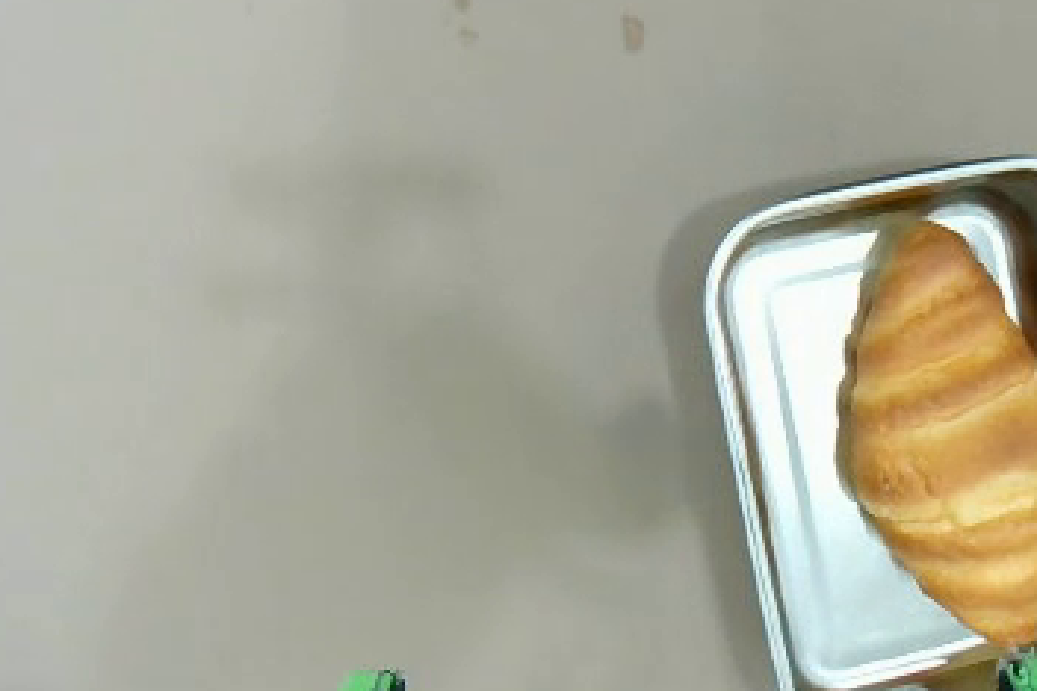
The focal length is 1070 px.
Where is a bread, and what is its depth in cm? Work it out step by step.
Position in the image: (952, 426)
Opposite edges: (957, 237), (957, 618)
Size in the image = 618 - 237 = 381 px
Real size: about 12.5 cm
Depth = focal length * real size / size in the image = 1070 * 12.5 / 381 = 35.1 cm
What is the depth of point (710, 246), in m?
0.352
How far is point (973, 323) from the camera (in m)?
0.324
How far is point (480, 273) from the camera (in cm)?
34.8
